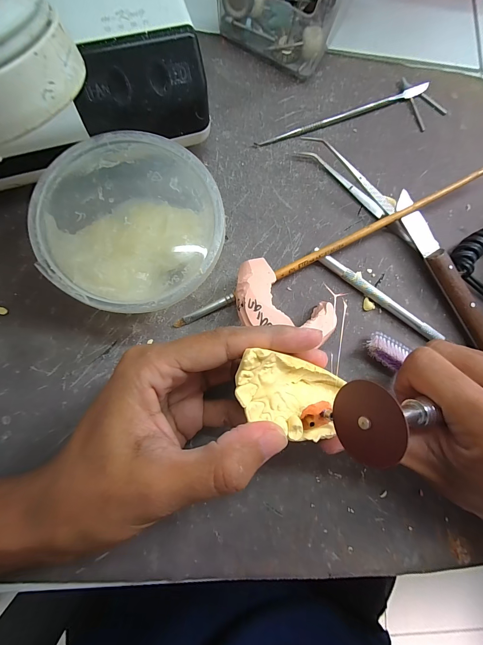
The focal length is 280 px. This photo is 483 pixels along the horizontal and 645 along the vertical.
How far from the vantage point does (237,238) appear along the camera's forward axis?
0.207 meters

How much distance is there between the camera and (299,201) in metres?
0.215

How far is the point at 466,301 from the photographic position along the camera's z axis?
202 mm

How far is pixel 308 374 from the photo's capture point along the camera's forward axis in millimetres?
140

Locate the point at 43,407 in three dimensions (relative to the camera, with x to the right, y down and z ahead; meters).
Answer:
(-0.125, 0.054, 0.178)

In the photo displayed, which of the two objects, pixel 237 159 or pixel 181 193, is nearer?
pixel 181 193

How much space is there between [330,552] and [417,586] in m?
1.112

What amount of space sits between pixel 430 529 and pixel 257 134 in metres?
0.313

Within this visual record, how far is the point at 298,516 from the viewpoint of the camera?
187 millimetres

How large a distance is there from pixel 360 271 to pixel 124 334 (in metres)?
0.176

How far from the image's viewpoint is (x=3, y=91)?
78 mm

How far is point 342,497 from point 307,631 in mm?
247

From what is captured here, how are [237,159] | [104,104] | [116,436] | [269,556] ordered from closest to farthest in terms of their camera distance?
[116,436]
[104,104]
[269,556]
[237,159]

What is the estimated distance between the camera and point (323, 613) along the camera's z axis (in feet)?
1.122

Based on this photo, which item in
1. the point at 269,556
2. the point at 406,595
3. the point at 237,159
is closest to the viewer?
the point at 269,556

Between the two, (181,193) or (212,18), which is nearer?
(181,193)

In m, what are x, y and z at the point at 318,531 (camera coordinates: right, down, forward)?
(0.052, 0.139, 0.187)

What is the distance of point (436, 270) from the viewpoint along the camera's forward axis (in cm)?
20.5

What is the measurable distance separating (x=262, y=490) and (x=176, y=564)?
6.8cm

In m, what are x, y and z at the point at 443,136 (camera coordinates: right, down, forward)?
(0.170, -0.156, 0.236)

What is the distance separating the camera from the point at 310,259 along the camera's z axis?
0.646 ft

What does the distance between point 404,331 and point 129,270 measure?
198mm

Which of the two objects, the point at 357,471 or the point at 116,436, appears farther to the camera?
the point at 357,471
